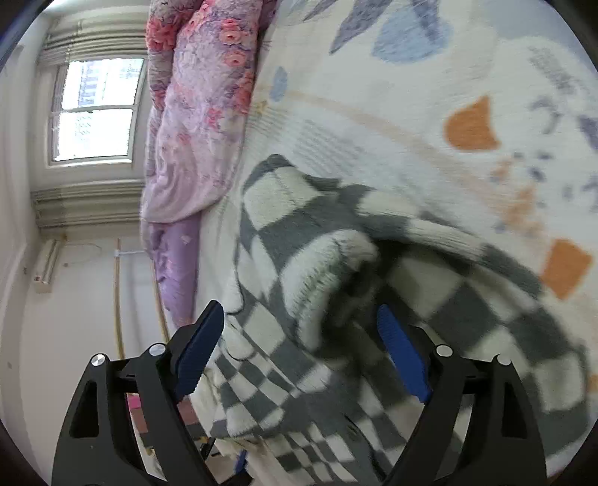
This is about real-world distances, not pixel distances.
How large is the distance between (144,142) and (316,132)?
312.1cm

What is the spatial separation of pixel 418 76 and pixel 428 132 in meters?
0.068

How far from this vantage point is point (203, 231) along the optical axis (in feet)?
2.533

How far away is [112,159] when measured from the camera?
2.211 m

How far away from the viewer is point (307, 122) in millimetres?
311

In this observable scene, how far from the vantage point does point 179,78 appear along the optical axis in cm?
46.8

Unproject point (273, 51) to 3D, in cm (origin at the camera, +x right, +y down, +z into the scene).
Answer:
(-5.9, -41.6, 36.8)

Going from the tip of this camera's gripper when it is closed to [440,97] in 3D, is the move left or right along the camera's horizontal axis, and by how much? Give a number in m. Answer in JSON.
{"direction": "right", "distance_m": 0.133}

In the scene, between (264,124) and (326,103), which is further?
(264,124)

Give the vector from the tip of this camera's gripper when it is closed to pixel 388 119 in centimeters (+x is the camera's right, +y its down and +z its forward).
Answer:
(9.4, -17.0, 7.9)

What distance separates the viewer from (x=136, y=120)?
205.2cm

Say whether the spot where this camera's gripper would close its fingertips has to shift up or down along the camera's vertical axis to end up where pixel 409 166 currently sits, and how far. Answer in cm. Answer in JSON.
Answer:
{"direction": "up", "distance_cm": 11.1}

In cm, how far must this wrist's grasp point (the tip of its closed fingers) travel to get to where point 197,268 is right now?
82.8

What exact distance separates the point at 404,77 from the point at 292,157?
21.1cm

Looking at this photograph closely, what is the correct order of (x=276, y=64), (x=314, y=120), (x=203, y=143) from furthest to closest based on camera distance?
(x=203, y=143) > (x=276, y=64) > (x=314, y=120)

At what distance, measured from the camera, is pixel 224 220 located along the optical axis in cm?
59.5

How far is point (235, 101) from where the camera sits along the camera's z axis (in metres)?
0.422

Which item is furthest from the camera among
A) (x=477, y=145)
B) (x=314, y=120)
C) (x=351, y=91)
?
(x=314, y=120)

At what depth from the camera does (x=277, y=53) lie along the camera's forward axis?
0.358m

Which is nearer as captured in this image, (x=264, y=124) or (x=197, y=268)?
(x=264, y=124)

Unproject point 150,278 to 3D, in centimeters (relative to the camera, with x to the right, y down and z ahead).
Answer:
(-191.6, 45.3, 247.3)

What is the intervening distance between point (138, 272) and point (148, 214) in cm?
231.5

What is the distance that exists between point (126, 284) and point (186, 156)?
2.576 m

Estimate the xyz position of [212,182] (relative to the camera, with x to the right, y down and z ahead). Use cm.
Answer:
(-24.4, -16.6, 58.8)

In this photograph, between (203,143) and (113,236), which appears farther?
(113,236)

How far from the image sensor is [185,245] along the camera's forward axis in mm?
769

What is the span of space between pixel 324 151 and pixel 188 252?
27.05 inches
